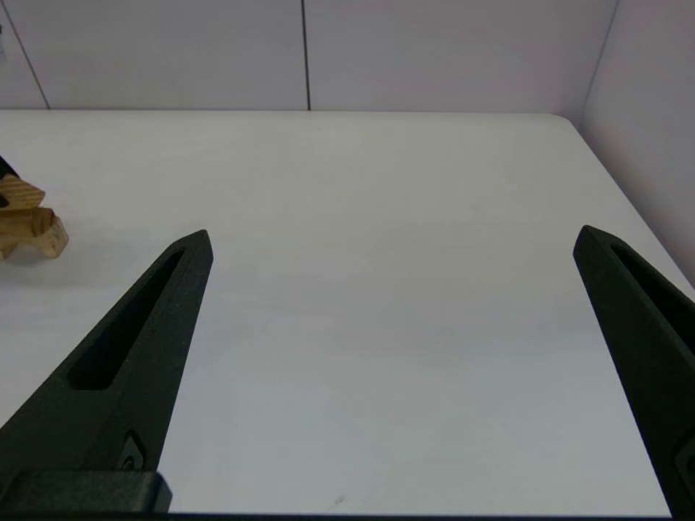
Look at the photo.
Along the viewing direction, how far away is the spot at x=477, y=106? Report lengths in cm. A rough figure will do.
67
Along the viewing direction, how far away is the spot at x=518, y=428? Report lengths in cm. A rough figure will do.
30
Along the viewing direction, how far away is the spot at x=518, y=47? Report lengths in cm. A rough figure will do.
62
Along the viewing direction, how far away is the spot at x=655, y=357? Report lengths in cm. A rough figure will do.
9
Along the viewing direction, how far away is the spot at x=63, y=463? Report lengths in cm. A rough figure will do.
6
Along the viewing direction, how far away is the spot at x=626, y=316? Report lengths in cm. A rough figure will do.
10
